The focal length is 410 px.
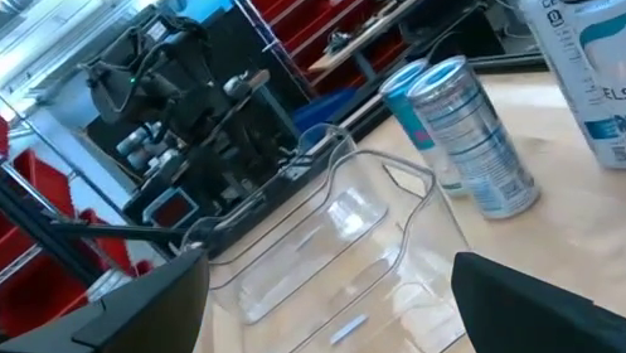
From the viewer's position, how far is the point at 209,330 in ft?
1.707

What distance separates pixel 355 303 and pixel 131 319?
0.341 metres

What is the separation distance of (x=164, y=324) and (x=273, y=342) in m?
0.367

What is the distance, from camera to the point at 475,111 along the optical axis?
1.040 feet

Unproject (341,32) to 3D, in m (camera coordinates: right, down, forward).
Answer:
(0.226, -1.145, 3.303)

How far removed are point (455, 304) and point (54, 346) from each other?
0.302 meters

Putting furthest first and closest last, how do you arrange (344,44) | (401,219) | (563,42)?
(344,44) > (401,219) > (563,42)

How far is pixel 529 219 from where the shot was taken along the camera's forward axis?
333 mm

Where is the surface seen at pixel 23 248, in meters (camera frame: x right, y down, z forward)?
(-1.034, 0.258, 1.387)

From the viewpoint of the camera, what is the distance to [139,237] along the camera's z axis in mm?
747

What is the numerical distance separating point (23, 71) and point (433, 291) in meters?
5.103

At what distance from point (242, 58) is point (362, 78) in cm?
107.0

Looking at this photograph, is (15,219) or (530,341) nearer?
(530,341)

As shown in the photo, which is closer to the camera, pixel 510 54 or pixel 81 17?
pixel 510 54

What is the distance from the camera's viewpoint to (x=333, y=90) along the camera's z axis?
11.384 ft

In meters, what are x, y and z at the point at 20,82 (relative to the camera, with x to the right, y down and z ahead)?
(-3.093, -0.995, 4.175)

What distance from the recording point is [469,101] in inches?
12.39

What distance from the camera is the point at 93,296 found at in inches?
21.42

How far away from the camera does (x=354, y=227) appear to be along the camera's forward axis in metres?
0.503

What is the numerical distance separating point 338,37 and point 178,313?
329.4cm

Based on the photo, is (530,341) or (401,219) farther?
(401,219)

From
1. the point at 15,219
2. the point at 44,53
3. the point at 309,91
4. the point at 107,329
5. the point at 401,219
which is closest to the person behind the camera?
the point at 107,329

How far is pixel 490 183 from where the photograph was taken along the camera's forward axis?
0.336 meters
